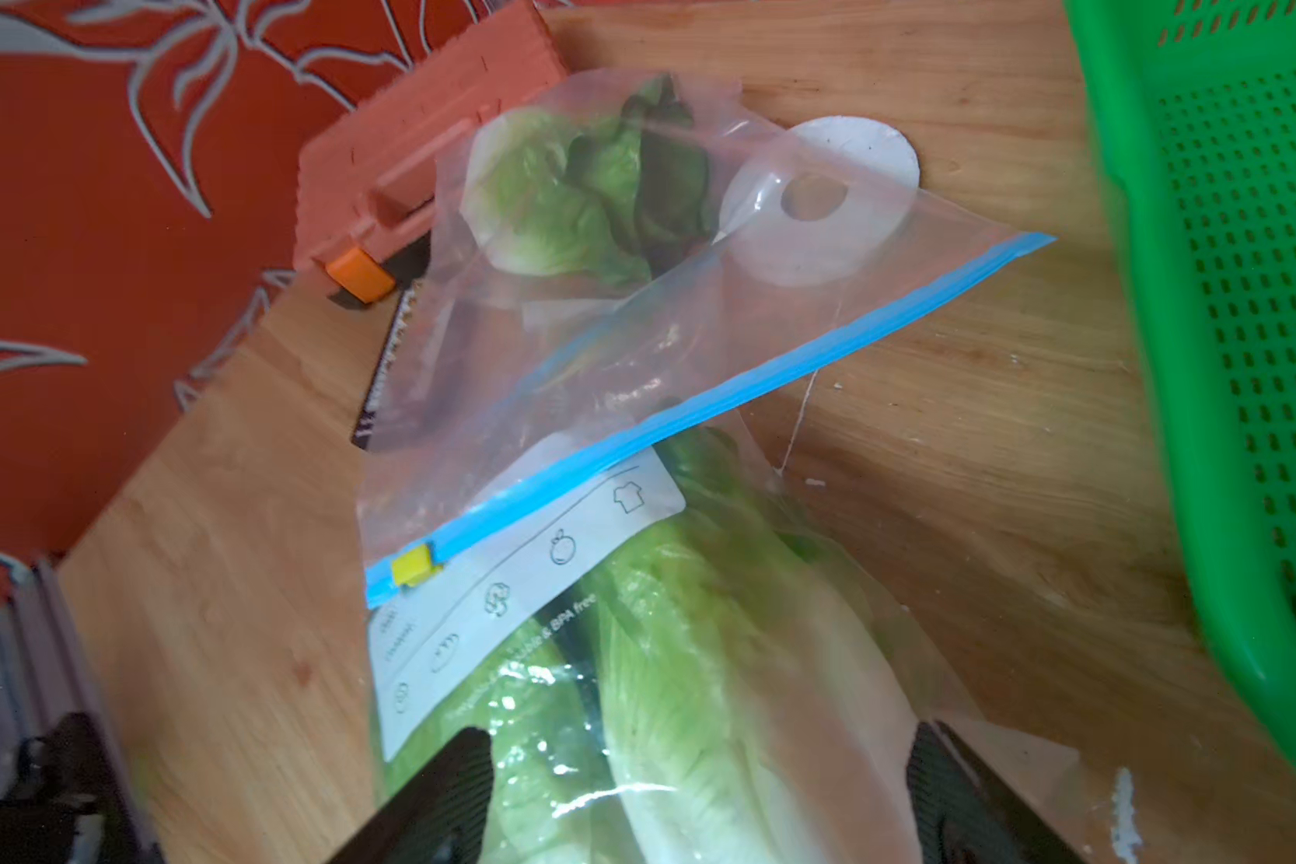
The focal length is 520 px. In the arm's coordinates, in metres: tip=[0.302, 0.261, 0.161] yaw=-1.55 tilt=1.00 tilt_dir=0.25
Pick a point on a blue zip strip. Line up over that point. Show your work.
Blue zip strip: pixel (520, 500)
Where the gripper would land: (765, 754)
Error right in the image ≈ -0.086 m
Error up in the image ≈ 0.076 m
Image right, in the arm's axes = (cos(yaw), sin(yaw)) = (cos(-1.55), sin(-1.55)) = (0.021, -1.000)
Image up, in the arm's axes = (-sin(yaw), cos(yaw)) = (1.000, 0.021)
Move = error right × image right + error up × image up = -0.086 × (0.021, -1.000) + 0.076 × (1.000, 0.021) = (0.074, 0.088) m
Goal = tip + move = (0.302, 0.261) + (0.074, 0.088) = (0.376, 0.349) m
Length of the move = √(0.074² + 0.088²) = 0.115 m
Lined up before moving (within 0.02 m)? 0.115 ≥ 0.02, so no
